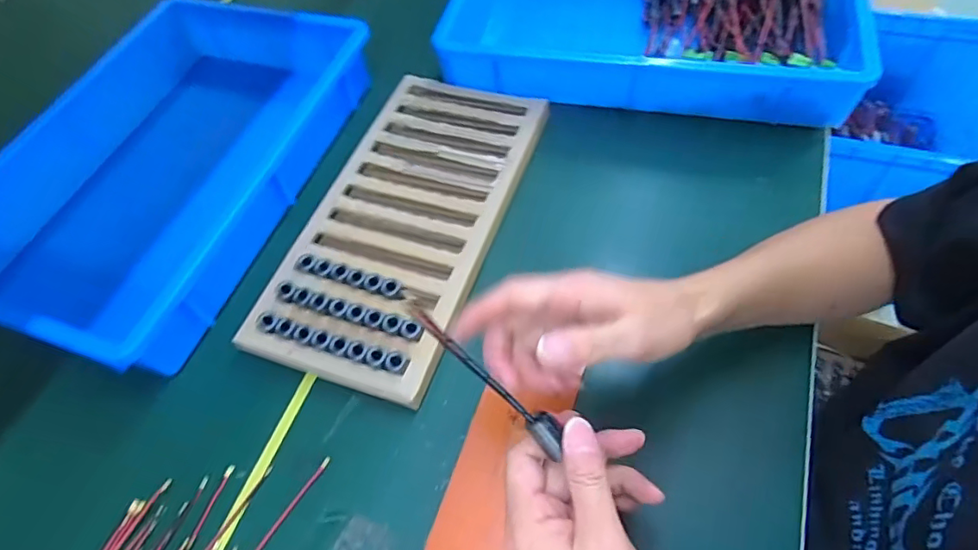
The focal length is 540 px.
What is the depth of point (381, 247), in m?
0.53
